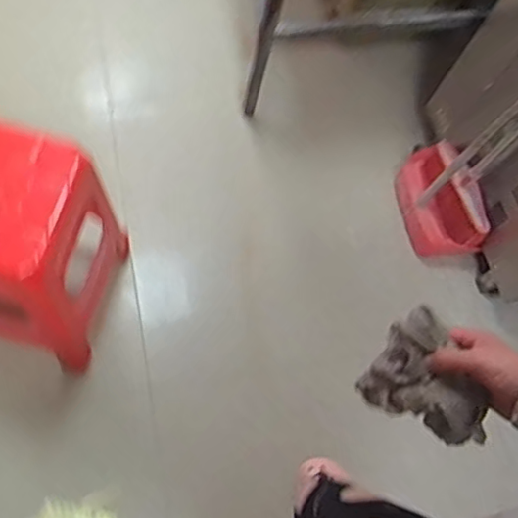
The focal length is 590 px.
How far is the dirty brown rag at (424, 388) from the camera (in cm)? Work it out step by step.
Opposite edges: (367, 367), (485, 440)
Physical size ≈ 13.5 cm
Size in pixels = √((485 − 367)² + (440 − 367)²) = 139 px
Distance = focal length × physical size ÷ size in pixels = 590 × 13.5 ÷ 139 = 57.3 cm
